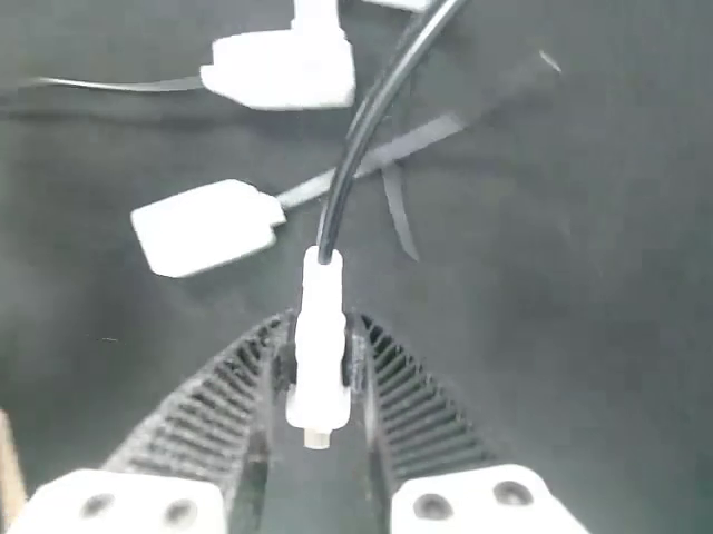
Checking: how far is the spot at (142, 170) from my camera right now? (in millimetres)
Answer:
The depth is 238 mm.
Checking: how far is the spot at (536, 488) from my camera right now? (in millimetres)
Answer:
The depth is 76 mm.
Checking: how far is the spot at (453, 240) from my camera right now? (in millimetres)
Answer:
The depth is 235 mm.
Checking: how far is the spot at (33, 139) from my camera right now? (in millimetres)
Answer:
The depth is 239 mm.
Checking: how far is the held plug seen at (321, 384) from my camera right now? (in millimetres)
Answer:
The depth is 119 mm.
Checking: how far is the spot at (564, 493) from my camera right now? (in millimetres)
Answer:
The depth is 234 mm.
